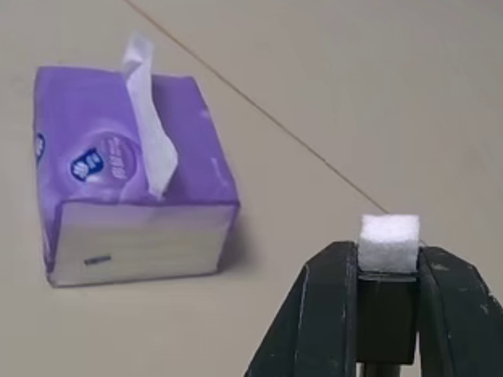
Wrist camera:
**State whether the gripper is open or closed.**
The gripper's black fingers look closed or nearly closed around the small white block.

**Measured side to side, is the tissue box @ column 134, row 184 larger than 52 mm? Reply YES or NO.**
YES

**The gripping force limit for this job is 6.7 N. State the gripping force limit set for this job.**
6.7 N

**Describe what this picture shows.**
A purple pack of tissues with one tissue pulled partly out sits on a pale surface, with a black gripper and a small white block at its tip in the lower right.

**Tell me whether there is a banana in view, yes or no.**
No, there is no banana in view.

